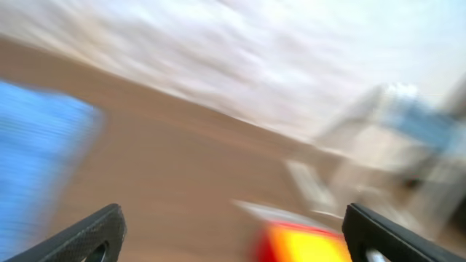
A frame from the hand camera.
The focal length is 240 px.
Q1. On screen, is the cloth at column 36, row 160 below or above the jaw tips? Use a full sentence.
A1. In the picture, the cloth at column 36, row 160 is above the jaw tips.

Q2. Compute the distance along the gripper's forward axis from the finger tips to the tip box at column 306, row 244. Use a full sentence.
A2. The along-axis distance from the fingertips to the tip box at column 306, row 244 works out to 13.0 cm.

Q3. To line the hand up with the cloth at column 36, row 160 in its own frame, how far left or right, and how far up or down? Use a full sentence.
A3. In the gripper's own frame, pointing the fingers straight at the cloth at column 36, row 160 calls for a shift of 23.9 cm left and 8.1 cm down.

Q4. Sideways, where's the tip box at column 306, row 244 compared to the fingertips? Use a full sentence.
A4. Lining my fingers up with the tip box at column 306, row 244 takes a sideways move of 8.7 cm right.

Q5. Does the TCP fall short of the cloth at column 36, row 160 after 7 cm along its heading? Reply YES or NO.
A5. YES.

